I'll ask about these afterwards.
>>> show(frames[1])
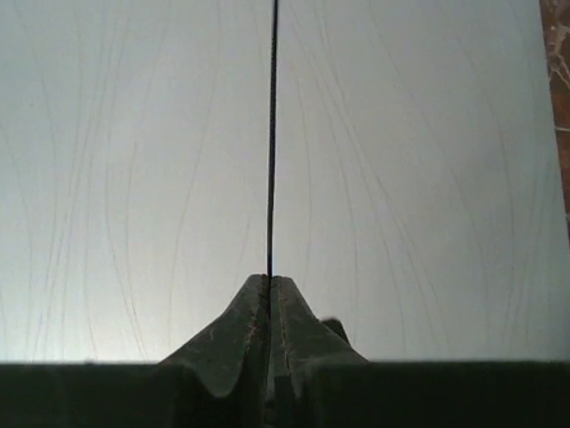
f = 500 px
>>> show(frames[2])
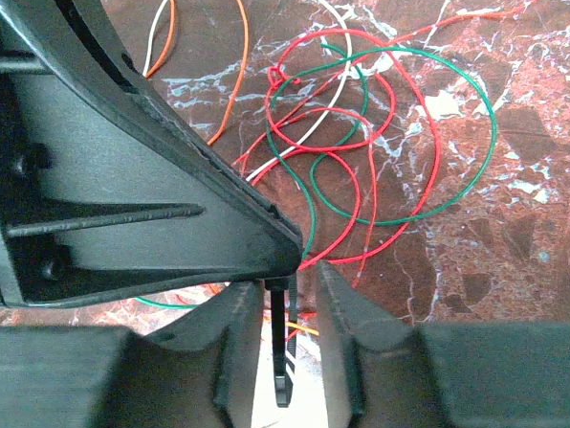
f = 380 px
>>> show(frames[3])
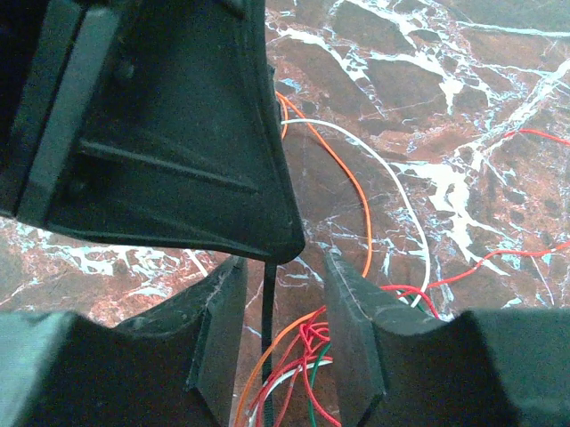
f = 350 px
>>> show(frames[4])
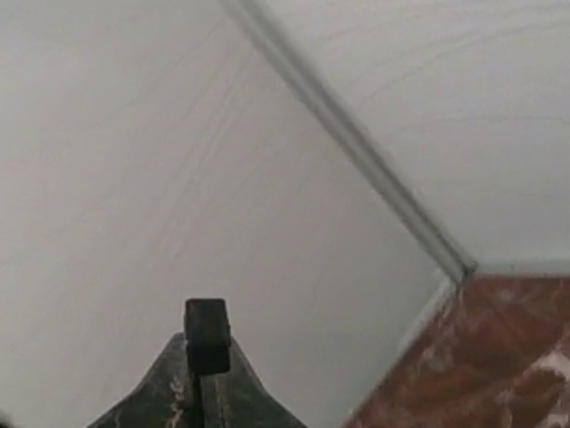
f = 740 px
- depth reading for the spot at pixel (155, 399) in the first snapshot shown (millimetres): 32
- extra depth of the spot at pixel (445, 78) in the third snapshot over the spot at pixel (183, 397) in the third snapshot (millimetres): 220
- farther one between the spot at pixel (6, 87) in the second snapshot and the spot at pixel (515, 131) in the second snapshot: spot at pixel (515, 131) in the second snapshot
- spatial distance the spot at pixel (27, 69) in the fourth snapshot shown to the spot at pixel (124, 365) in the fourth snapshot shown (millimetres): 342
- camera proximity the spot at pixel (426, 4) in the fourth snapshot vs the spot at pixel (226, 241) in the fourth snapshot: spot at pixel (426, 4) in the fourth snapshot
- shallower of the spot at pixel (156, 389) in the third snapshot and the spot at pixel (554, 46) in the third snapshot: spot at pixel (156, 389) in the third snapshot
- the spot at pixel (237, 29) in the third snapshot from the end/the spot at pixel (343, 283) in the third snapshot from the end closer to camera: spot at pixel (343, 283) in the third snapshot from the end
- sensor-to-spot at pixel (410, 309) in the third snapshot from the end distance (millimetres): 193
